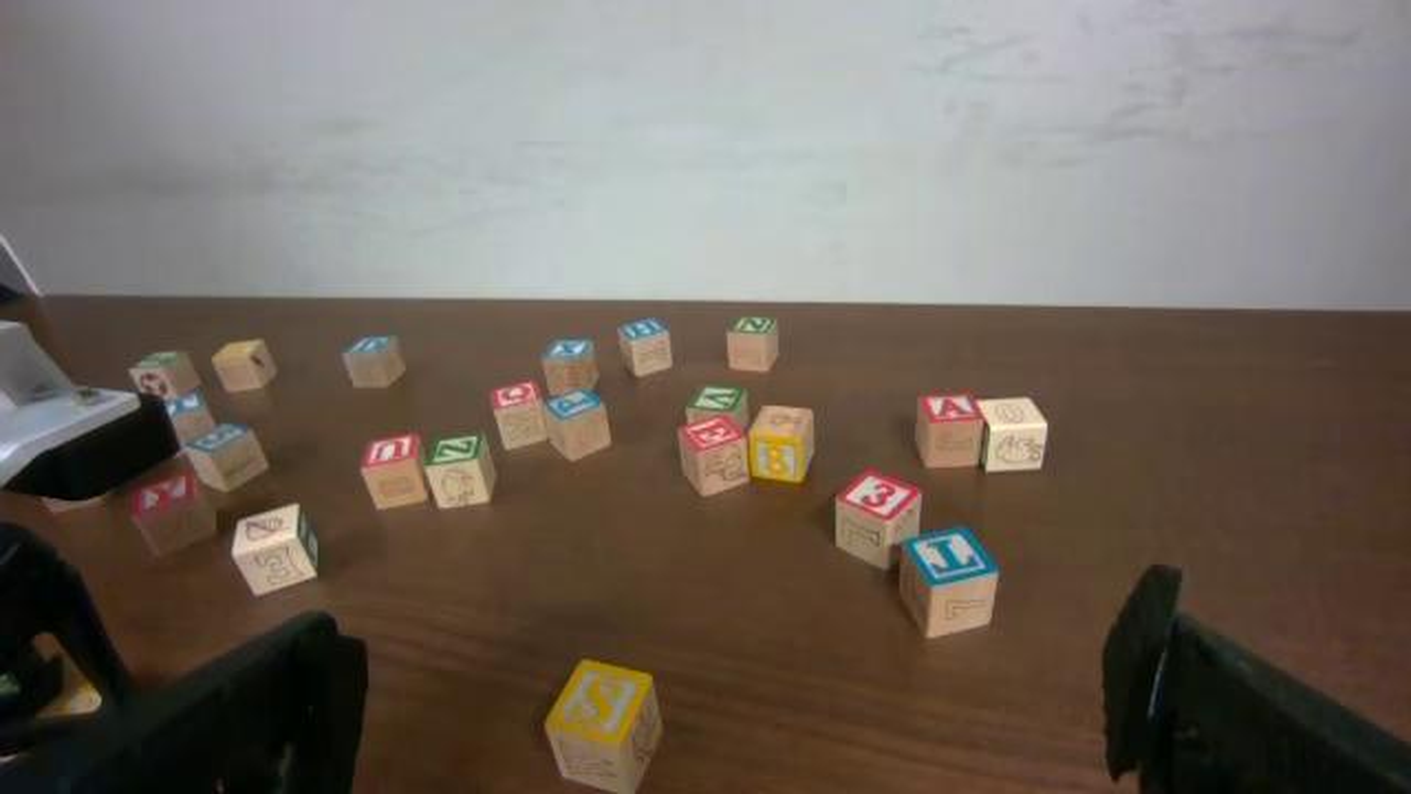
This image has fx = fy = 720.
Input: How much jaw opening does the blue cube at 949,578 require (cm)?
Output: approximately 4.3 cm
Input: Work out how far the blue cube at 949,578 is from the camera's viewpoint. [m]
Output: approximately 0.289 m
